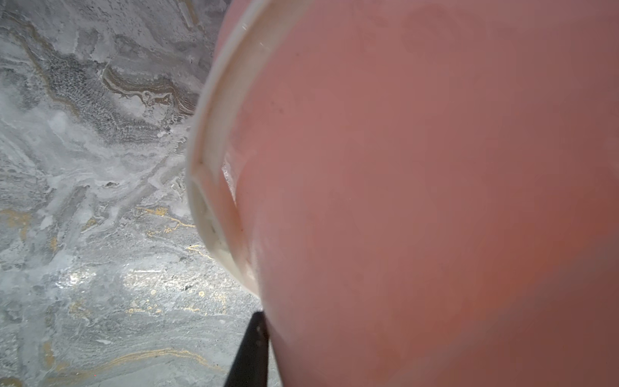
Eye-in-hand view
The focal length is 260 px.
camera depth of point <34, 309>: 184 mm
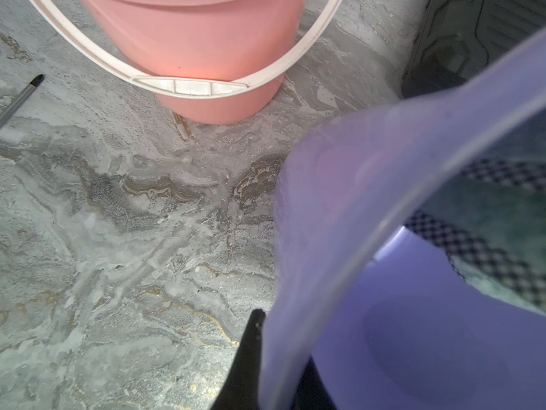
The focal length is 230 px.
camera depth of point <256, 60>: 161 mm
